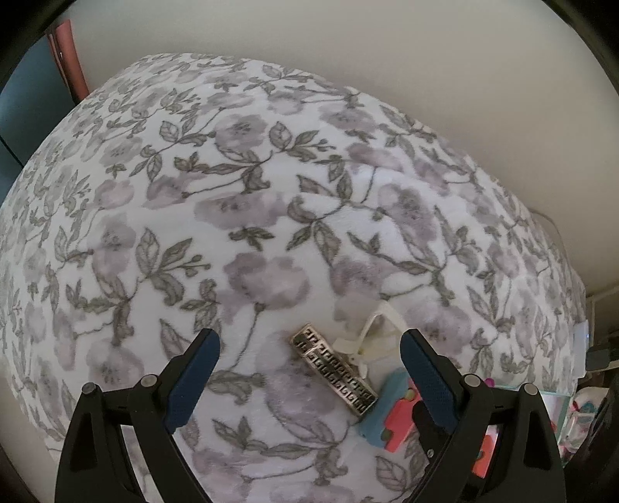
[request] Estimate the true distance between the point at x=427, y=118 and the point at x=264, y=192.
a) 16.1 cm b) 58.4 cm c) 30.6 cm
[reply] c)
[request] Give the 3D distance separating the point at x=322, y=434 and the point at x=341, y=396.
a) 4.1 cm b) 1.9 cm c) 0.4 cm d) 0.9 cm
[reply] a)
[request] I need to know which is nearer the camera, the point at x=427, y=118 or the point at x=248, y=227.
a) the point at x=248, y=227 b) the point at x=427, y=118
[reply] a)
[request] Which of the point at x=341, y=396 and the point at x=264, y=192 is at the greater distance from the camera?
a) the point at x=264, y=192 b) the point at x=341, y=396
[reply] a)
